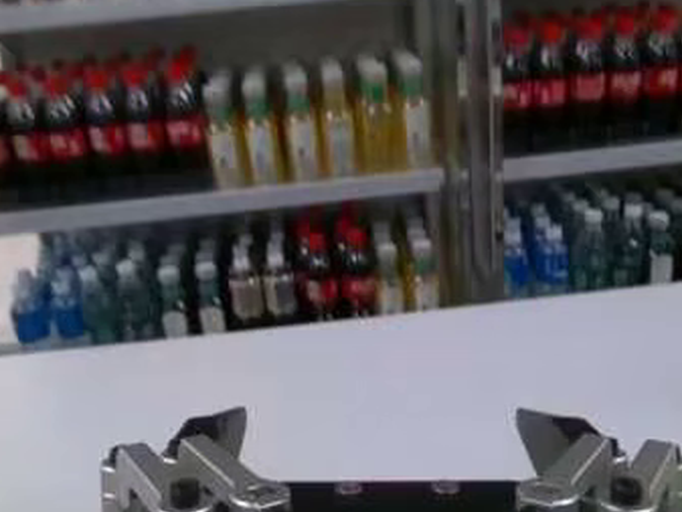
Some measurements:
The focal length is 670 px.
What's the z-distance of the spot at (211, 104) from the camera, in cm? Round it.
~119 cm

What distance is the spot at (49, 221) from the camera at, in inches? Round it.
~48 in

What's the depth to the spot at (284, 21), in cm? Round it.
~144 cm

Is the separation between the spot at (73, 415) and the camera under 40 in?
yep

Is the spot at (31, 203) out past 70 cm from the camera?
yep

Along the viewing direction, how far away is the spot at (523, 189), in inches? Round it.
~59 in

